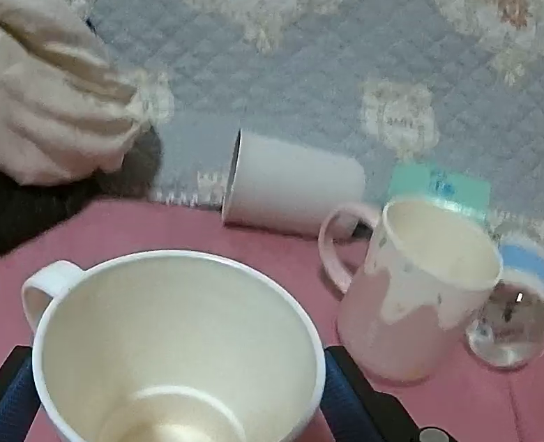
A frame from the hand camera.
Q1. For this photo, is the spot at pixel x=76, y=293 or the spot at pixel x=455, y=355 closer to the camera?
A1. The spot at pixel x=76, y=293.

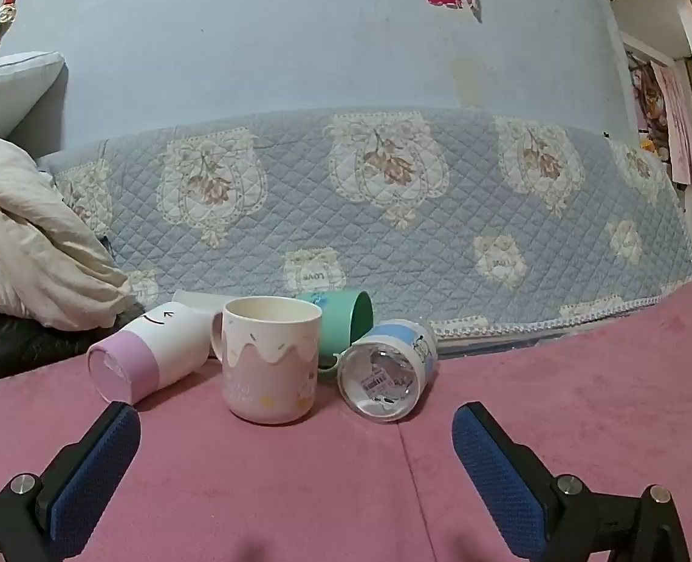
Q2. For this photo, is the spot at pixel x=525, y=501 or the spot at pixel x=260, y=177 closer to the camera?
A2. The spot at pixel x=525, y=501.

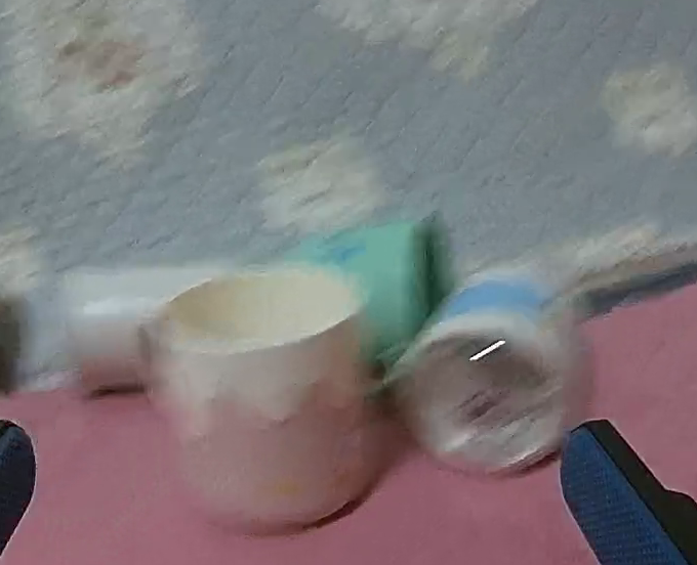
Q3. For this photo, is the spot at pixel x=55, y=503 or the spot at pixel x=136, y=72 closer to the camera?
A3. The spot at pixel x=55, y=503.

